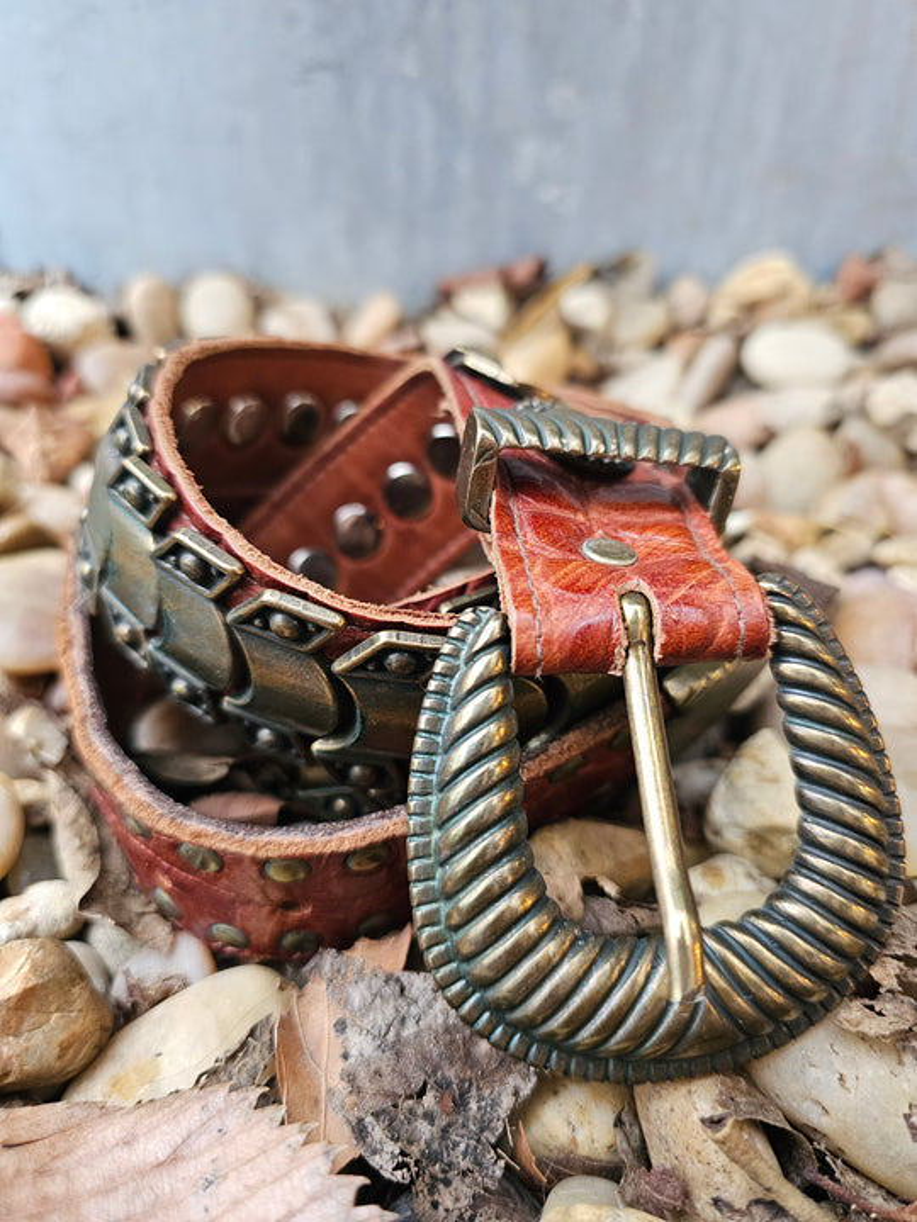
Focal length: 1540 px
From this vantage point, how far off is the buckle prong?
Around 18.9 cm

Less than 9 cm between the lens and the coiled leather belt near <405, 633>?
No

Let me know the depth of the pebble near <182, 1037>.
Around 20.9 cm

I need to know which is nearer the camera, the point at <121, 493> or the belt buckle near <688, 963>.
The belt buckle near <688, 963>

For the log: distance between the pebble near <182, 1037> and the coiled leather belt near <405, 633>?
Around 6.3 cm

Find the distance between the point at <561, 1024> and the camera.
Around 18.7 cm

Kindly provide the distance between the point at <447, 854> and the belt buckle near <688, 963>.
Around 3.2 cm

If you measured straight from the buckle prong near <661, 805> to the point at <121, 493> with a ruler, what would you get?
Around 9.0 cm

